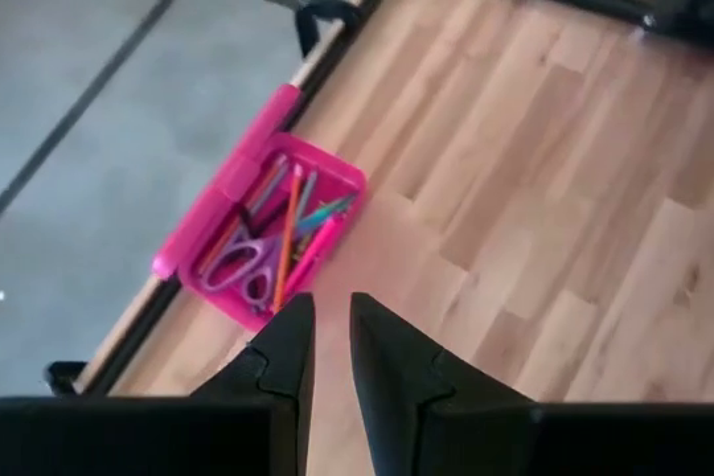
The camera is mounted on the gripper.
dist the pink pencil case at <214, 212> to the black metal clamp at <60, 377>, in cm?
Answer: 28.5
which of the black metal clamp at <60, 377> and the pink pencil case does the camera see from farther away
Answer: black metal clamp
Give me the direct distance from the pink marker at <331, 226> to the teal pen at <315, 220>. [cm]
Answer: 2.1
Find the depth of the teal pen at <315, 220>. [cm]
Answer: 50.2
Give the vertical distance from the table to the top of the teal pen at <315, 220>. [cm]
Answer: 1.8
